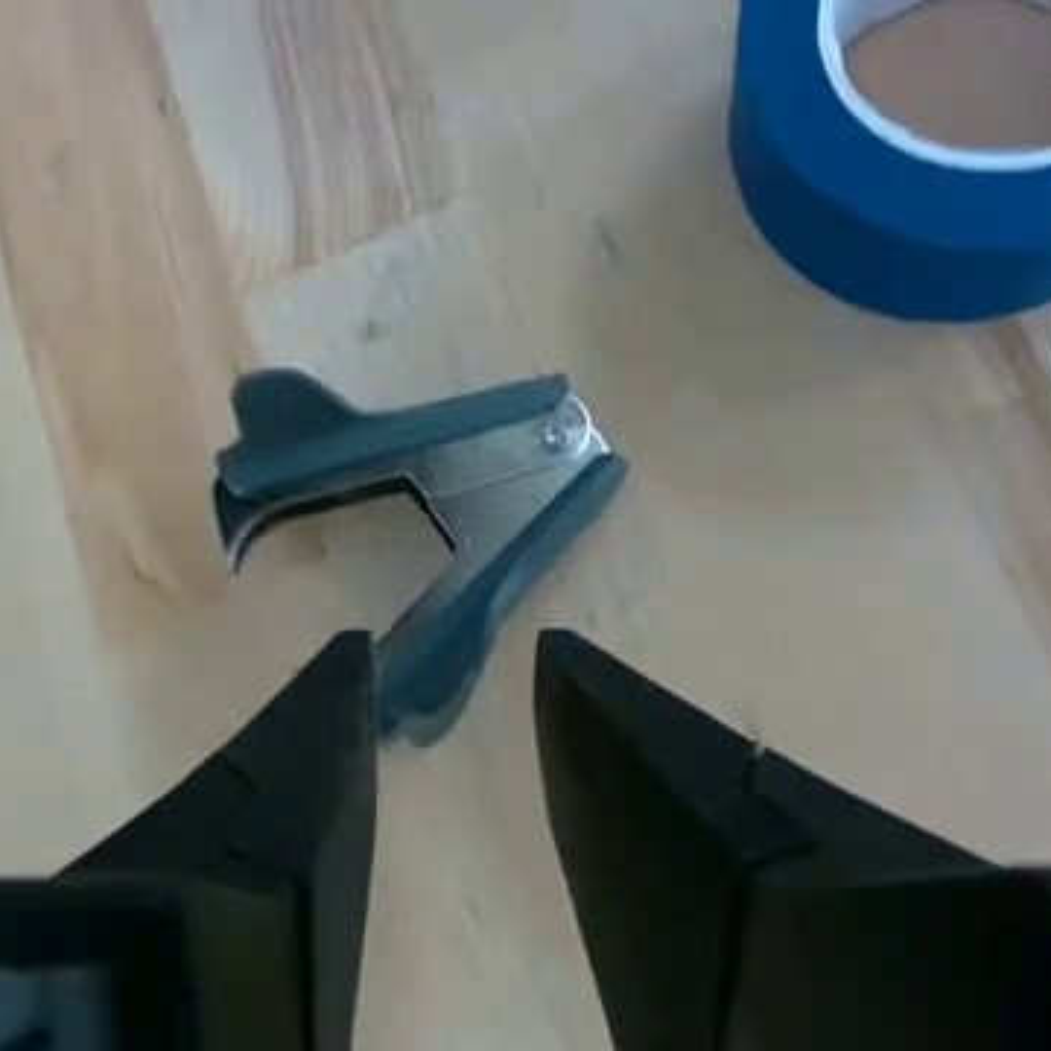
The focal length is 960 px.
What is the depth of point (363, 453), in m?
0.135
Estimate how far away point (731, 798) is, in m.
0.067
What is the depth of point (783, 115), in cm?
11.8
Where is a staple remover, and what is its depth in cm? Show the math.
Position in the image: (421, 500)
Opposite edges: (234, 389), (525, 594)
Span in pixels = √((525 − 234)² + (594 − 389)²) = 356 px
Physical span ≈ 5.3 cm
Distance = focal length × physical span ÷ span in pixels = 960 × 5.3 ÷ 356 = 14.3 cm
